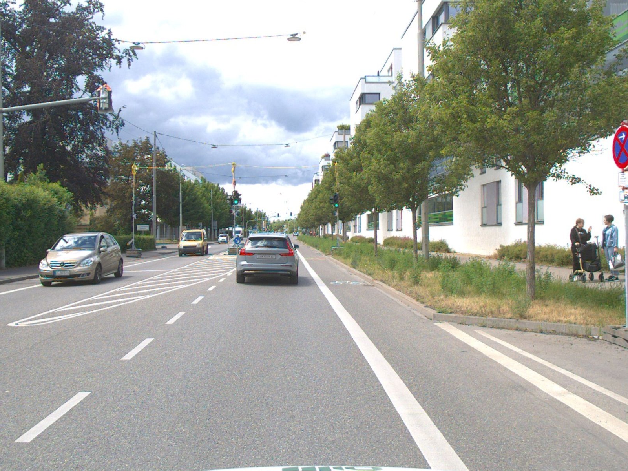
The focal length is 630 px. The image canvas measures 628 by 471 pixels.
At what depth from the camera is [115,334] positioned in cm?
943

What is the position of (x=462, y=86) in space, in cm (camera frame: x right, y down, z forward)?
(294, -282, 1260)

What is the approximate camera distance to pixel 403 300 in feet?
47.7

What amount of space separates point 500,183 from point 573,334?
1021 inches

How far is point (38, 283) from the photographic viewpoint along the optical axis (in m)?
21.2

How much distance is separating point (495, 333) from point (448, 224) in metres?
35.9

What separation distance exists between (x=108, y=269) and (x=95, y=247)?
0.80 metres

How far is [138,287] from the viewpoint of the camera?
17788 mm

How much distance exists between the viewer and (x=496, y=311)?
36.7 ft

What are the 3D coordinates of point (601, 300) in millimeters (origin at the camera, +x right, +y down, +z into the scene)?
(5064, 1083, 11301)

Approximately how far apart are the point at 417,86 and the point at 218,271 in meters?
9.91

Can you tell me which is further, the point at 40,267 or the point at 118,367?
the point at 40,267

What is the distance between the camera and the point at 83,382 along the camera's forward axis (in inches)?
257

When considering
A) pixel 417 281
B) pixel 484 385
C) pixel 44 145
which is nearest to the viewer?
pixel 484 385

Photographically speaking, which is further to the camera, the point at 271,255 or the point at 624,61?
the point at 271,255

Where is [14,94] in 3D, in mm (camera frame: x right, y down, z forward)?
(-19531, -8801, 40896)

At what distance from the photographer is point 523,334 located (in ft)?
31.9

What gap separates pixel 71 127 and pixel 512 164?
3986cm

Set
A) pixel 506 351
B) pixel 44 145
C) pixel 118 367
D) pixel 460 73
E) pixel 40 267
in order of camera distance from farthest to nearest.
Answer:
1. pixel 44 145
2. pixel 40 267
3. pixel 460 73
4. pixel 506 351
5. pixel 118 367

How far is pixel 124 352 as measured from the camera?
8.10m

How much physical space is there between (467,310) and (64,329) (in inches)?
272

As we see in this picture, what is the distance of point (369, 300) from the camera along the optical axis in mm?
14575
